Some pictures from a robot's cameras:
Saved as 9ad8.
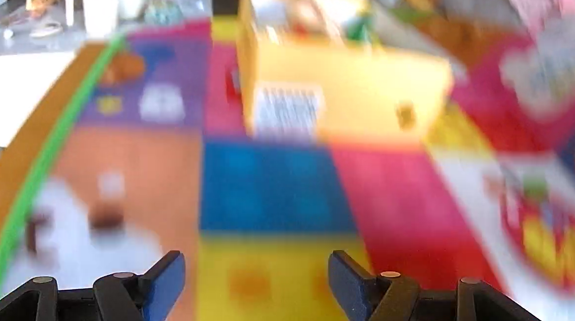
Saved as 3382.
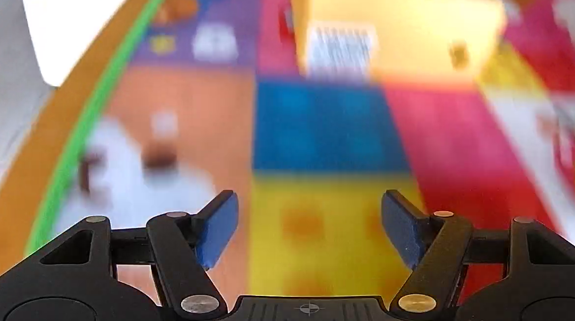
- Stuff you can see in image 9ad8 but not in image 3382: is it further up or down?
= up
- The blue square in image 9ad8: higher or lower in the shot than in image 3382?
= lower
